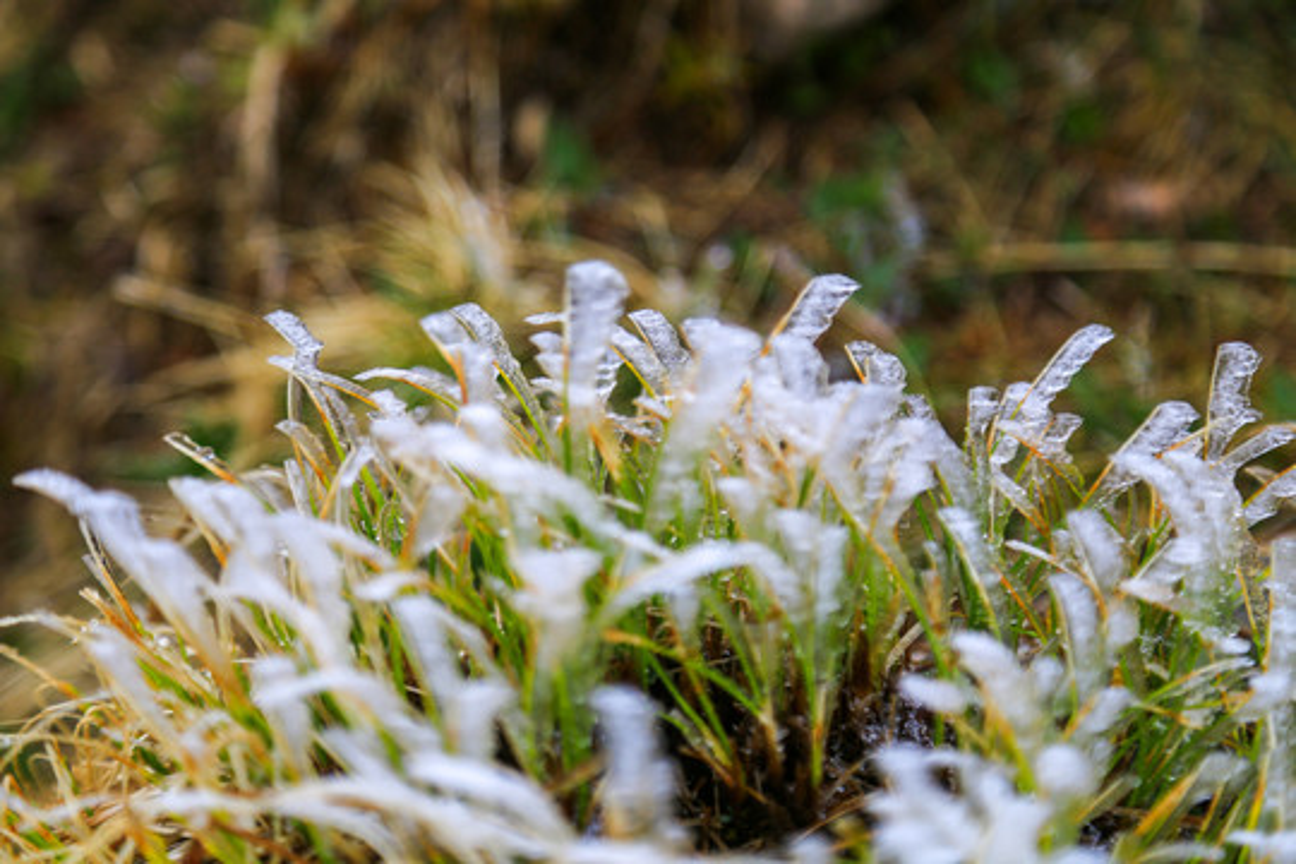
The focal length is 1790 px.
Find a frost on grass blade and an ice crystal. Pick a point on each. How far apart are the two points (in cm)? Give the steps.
Frost on grass blade: at (142, 560), depth ≈ 27.1 cm
Ice crystal: at (1230, 397), depth ≈ 31.1 cm
Difference in the image plane ≈ 18.0 cm
Depth difference = 31.1 - 27.1 = 4.0 cm
Straight-line distance = √(difference in the image plane² + depth difference²) = √(18.0² + 4.0²) = 18.4 cm
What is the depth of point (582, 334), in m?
0.28
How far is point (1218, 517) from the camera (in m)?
0.29
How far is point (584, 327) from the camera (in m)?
0.28
